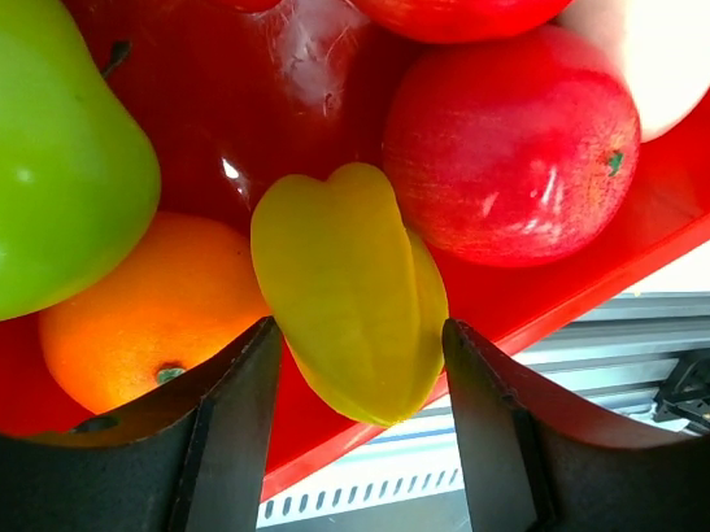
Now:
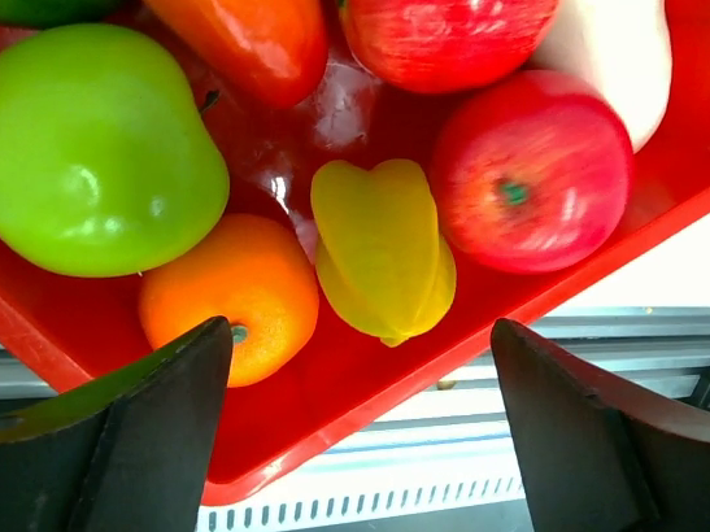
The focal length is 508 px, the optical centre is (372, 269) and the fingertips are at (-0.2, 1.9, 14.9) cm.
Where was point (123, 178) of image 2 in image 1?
out of view
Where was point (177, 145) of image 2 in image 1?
[65, 124]
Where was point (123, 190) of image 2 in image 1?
out of view
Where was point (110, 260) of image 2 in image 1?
out of view
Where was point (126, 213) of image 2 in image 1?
[0, 238]
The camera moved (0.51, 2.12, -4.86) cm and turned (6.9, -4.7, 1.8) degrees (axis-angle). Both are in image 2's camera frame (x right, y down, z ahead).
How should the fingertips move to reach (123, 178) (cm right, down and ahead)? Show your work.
In image 1: out of view, so can't triangulate
Estimated depth ≈ 14.8 cm
Right of the camera = (x - centre x) * depth / focal length = (123 - 372) * 14.8 / 508 = -7.3 cm
Down from the camera = (y - centre y) * depth / focal length = (178 - 269) * 14.8 / 508 = -2.7 cm
From the fingertips = (right, down, depth) - fingertips = (-7.3, -2.7, 14.8) - (-0.2, 1.9, 14.9) = (-7.1, -4.6, -0.1) cm
If I closed now, would that point be between the fingertips? no
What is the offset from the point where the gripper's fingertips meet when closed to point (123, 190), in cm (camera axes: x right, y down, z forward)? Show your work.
In image 1: out of view, so can't triangulate
Estimated depth ≈ 14.9 cm
Right of the camera = (x - centre x) * depth / focal length = (123 - 372) * 14.9 / 508 = -7.3 cm
Down from the camera = (y - centre y) * depth / focal length = (190 - 269) * 14.9 / 508 = -2.3 cm
From the fingertips = (right, down, depth) - fingertips = (-7.3, -2.3, 14.9) - (-0.2, 1.9, 14.9) = (-7.1, -4.2, 0.0) cm
If I closed now, would that point be between the fingertips? no
